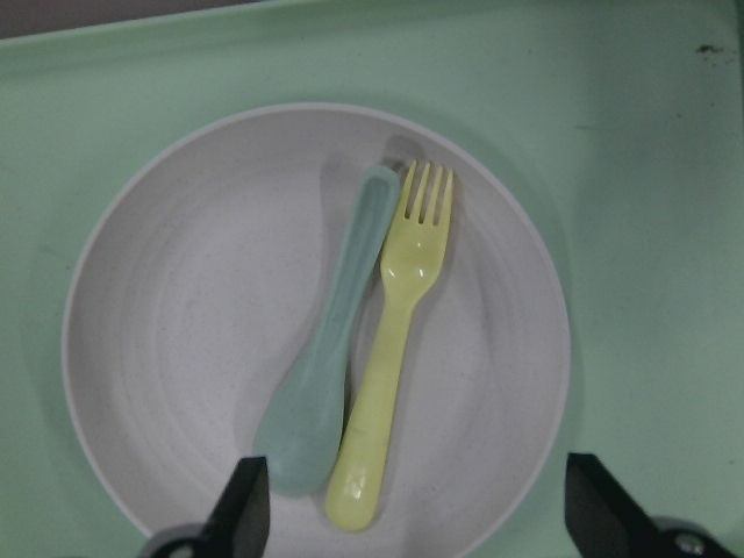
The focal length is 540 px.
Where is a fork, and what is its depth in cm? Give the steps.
Pixel: (414, 247)
Endpoints: (344, 529), (430, 183)
Size in pixels = √((430 - 344)² + (529 - 183)²) = 357 px
Real size ≈ 15.2 cm
Depth = focal length · real size / size in pixels = 540 · 15.2 / 357 = 23.0 cm
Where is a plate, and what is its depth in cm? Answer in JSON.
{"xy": [202, 276], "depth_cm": 22.6}
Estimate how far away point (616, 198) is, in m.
0.230
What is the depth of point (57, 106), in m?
0.221
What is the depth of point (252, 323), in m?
0.229
